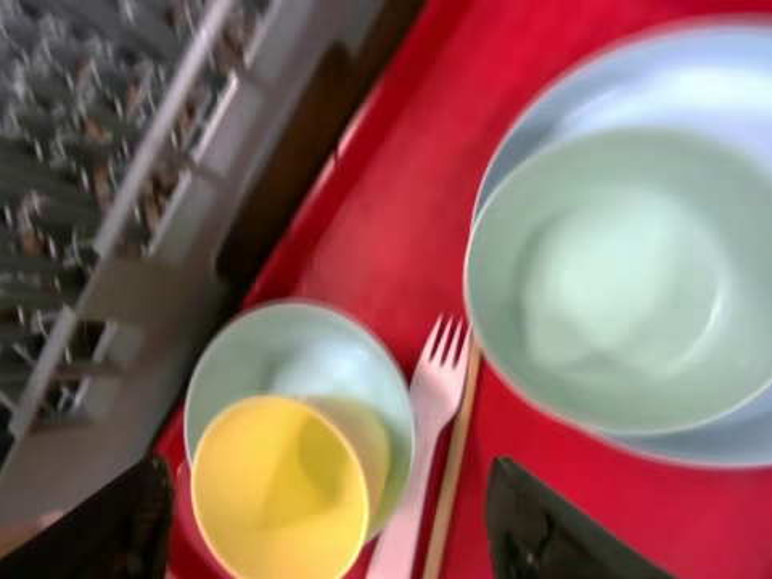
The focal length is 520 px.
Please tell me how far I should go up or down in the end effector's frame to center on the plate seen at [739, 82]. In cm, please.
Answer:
Up by 5.9 centimetres
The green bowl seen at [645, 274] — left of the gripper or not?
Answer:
No
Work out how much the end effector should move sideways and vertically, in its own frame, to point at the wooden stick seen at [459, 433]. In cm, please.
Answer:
Right by 6.5 centimetres, down by 10.2 centimetres
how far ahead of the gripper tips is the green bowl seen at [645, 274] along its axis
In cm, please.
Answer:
14.8 centimetres
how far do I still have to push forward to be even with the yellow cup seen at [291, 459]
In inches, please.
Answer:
4.4 inches
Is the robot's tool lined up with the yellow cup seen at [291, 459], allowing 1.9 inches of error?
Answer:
No
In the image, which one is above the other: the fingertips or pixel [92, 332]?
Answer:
Pixel [92, 332]
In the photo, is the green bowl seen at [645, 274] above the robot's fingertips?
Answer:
Yes
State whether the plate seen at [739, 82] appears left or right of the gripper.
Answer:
Right
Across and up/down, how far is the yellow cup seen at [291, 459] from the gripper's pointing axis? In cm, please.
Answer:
Left by 1.7 centimetres, down by 9.7 centimetres
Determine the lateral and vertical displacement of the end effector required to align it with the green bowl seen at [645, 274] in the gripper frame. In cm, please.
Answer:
Right by 14.4 centimetres, down by 2.1 centimetres
